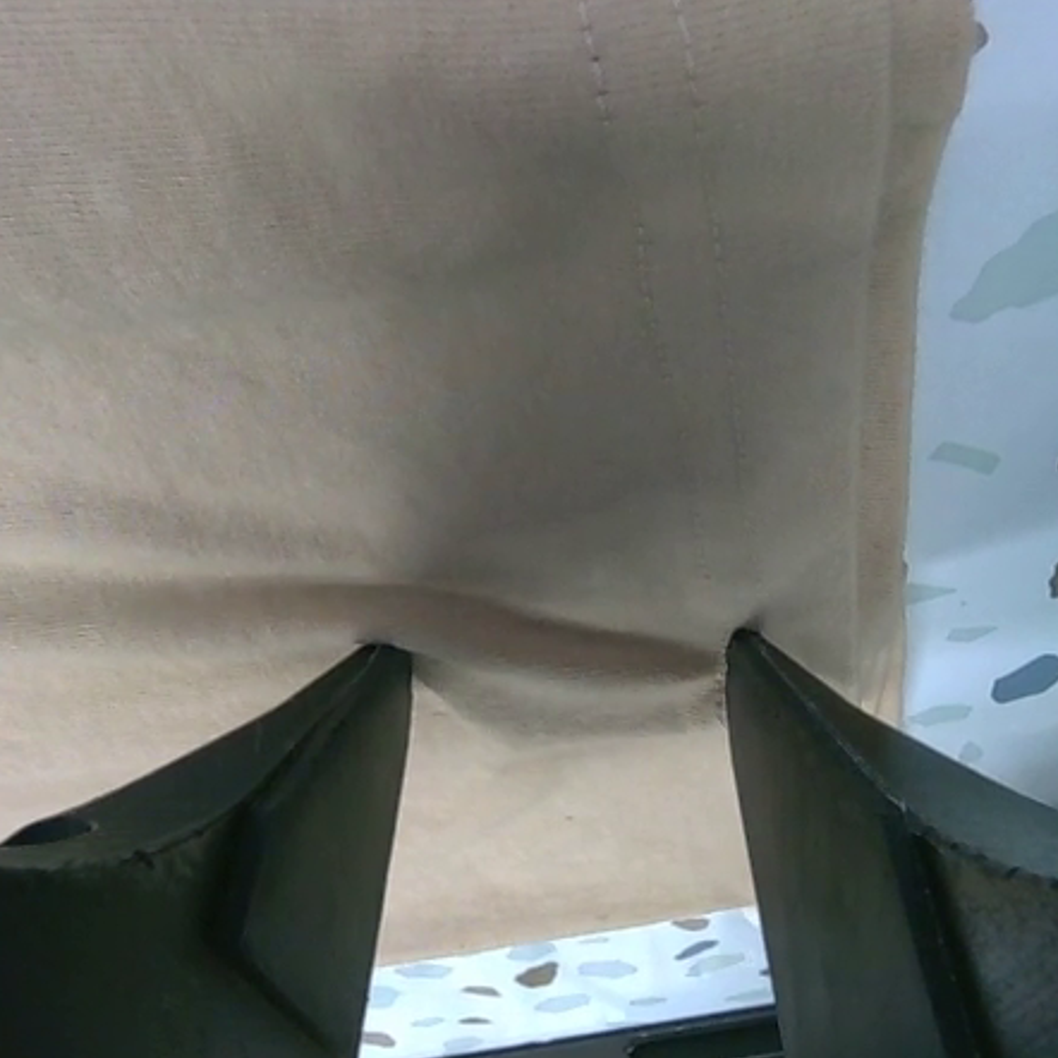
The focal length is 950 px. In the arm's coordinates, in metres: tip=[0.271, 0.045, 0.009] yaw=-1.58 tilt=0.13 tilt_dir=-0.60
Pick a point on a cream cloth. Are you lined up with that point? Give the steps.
Cream cloth: at (266, 312)
Going straight down, the gripper lands at: (567, 651)
Gap right in the image ≈ -0.033 m
Gap up in the image ≈ 0.063 m
Image right, in the arm's axes = (cos(yaw), sin(yaw)) = (cos(-1.58), sin(-1.58)) = (-0.009, -1.000)
Image up, in the arm's axes = (-sin(yaw), cos(yaw)) = (1.000, -0.009)
Move = gap right * image right + gap up * image up = -0.033 * (-0.009, -1.000) + 0.063 * (1.000, -0.009) = (0.063, 0.032) m
Target = tip + move = (0.271, 0.045) + (0.063, 0.032) = (0.334, 0.077) m
Distance to move = sqrt(0.063^2 + 0.032^2) = 0.071 m
Lined up (within 0.02 m)? 0.071 >= 0.02, so no
